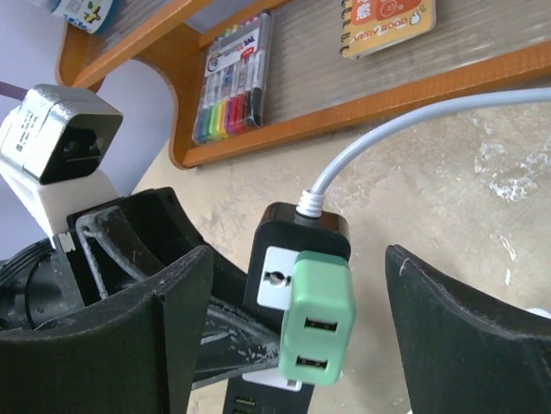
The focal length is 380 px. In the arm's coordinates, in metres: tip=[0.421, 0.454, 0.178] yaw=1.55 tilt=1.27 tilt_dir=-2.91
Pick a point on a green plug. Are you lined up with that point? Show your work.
Green plug: pixel (319, 315)
Spot straight below the gripper: (346, 262)
Error right in the image ≈ -0.003 m
Error up in the image ≈ -0.024 m
Image right, in the arm's axes = (cos(yaw), sin(yaw)) = (cos(1.55), sin(1.55)) = (0.021, 1.000)
Image up, in the arm's axes = (-sin(yaw), cos(yaw)) = (-1.000, 0.021)
Move = error right * image right + error up * image up = -0.003 * (0.021, 1.000) + (-0.024) * (-1.000, 0.021) = (0.024, -0.004) m
Goal = tip + move = (0.421, 0.454) + (0.024, -0.004) = (0.445, 0.450) m
Length of the move = sqrt(0.024^2 + (-0.004)^2) = 0.024 m
Lined up (within 0.02 m)? 0.024 >= 0.02, so no
